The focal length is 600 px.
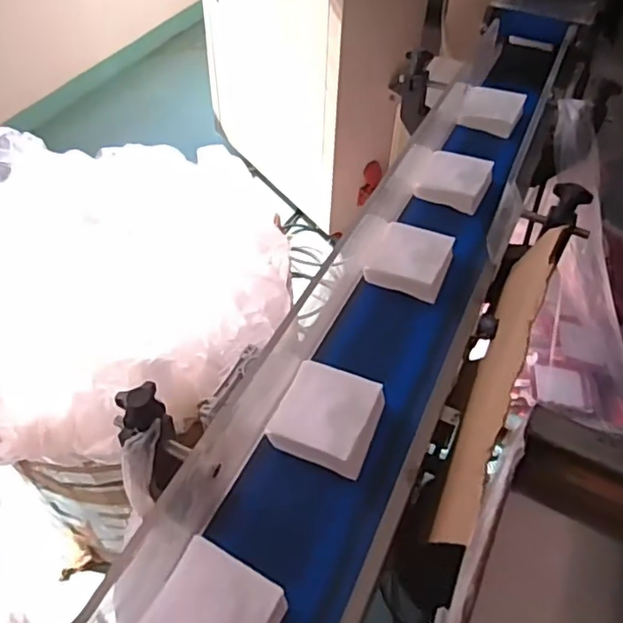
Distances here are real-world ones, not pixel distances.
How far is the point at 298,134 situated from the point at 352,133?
0.301 metres

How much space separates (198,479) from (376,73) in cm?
136.8

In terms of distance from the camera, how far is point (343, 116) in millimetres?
1646

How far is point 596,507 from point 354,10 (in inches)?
49.76

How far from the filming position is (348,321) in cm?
76.0

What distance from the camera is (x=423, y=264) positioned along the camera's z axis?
2.559 feet

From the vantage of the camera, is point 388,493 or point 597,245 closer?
point 388,493

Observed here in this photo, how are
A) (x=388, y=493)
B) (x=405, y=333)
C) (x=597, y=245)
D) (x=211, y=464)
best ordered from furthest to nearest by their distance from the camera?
(x=597, y=245), (x=405, y=333), (x=388, y=493), (x=211, y=464)

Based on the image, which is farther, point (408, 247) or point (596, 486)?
point (408, 247)

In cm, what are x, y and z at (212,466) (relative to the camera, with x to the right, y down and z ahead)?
(-9.0, 13.8, 56.1)

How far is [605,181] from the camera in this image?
199.9 cm

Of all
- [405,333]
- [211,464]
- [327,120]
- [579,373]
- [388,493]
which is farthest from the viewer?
[327,120]

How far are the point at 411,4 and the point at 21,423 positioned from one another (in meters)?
1.385

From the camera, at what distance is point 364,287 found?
2.609ft

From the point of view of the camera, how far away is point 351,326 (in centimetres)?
75.5

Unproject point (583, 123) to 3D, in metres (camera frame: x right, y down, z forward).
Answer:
(0.448, -0.313, 0.979)

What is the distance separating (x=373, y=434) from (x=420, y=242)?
27.9cm

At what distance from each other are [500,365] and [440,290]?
157 mm

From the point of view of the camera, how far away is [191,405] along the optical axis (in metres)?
0.891

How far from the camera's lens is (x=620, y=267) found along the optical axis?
1.749 m

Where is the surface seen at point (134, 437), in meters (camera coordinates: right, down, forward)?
(-0.166, 0.115, 0.573)

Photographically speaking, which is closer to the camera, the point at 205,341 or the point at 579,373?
the point at 205,341

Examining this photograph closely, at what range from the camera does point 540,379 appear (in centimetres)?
147.6
